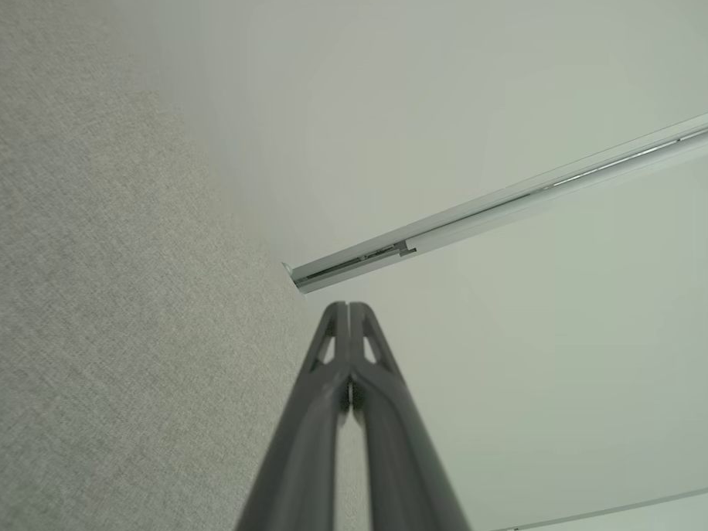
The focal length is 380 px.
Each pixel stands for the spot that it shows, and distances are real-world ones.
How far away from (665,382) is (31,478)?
1.241 metres

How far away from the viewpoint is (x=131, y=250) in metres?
0.231

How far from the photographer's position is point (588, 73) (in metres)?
0.636

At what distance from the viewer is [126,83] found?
0.302 metres

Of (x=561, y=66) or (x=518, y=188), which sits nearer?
(x=561, y=66)

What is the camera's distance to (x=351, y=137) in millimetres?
694

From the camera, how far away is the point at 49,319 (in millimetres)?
170

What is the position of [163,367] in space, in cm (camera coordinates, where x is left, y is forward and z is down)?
(11.2, 22.0, 6.0)

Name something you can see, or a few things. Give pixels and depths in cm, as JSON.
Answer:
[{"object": "pale rail", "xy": [557, 185], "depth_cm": 72.6}]

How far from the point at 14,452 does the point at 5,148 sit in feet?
0.467

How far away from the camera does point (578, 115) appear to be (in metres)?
0.667

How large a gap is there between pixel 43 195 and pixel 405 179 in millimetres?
610

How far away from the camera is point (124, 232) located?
9.17 inches

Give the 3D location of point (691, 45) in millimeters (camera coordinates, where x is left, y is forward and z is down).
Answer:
(-560, 607, -366)

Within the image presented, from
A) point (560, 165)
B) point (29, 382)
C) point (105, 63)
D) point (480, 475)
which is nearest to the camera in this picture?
point (29, 382)

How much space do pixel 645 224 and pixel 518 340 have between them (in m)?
0.354

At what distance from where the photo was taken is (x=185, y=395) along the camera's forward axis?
0.227 m

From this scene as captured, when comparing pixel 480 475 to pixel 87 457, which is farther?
pixel 480 475
